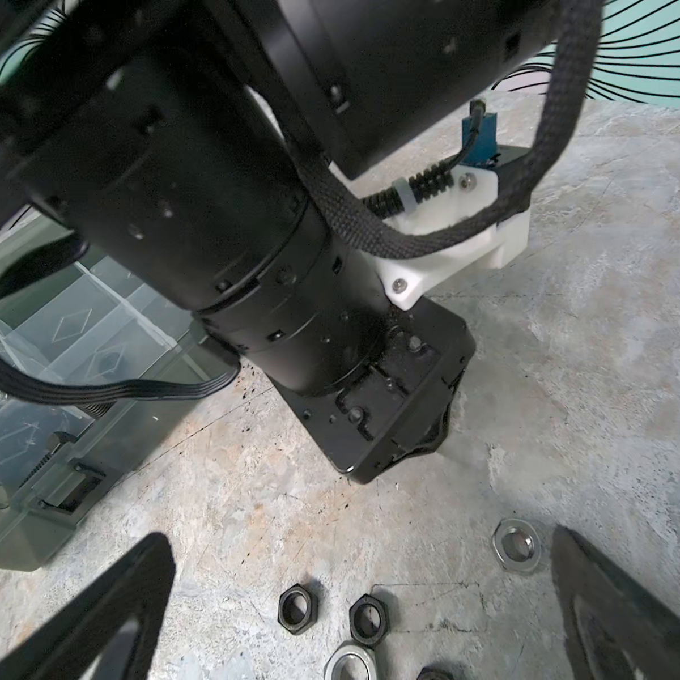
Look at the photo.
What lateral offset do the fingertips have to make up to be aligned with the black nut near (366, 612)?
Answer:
0.2 inches to the right
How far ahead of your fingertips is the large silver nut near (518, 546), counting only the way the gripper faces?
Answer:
approximately 2.4 inches
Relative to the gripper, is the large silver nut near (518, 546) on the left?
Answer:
nope
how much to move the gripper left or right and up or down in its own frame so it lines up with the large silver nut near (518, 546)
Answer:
3.1 inches to the right, 3.2 inches down
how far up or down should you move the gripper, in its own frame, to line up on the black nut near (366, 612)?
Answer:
4.3 inches down
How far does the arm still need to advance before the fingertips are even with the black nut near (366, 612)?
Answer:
approximately 1.9 inches
